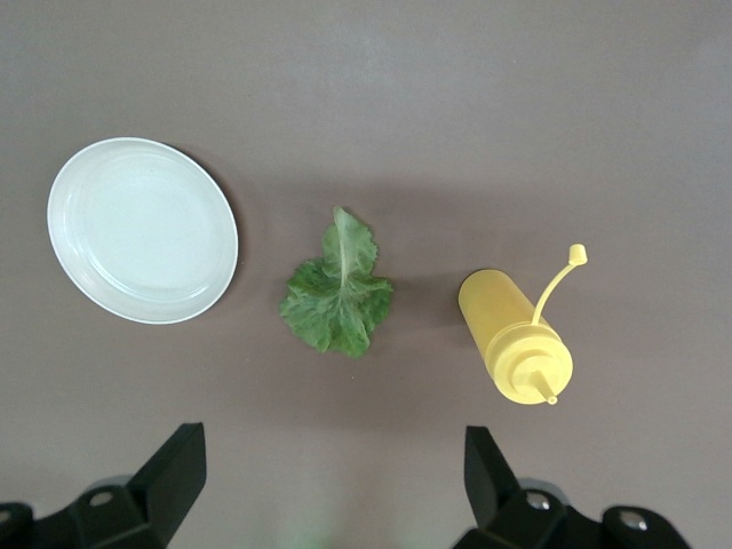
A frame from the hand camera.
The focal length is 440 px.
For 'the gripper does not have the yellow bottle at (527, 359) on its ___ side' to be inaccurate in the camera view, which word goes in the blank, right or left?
Right
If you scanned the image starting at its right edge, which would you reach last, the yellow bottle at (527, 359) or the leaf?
The leaf
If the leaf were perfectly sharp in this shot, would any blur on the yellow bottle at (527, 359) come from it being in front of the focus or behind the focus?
In front of the focus
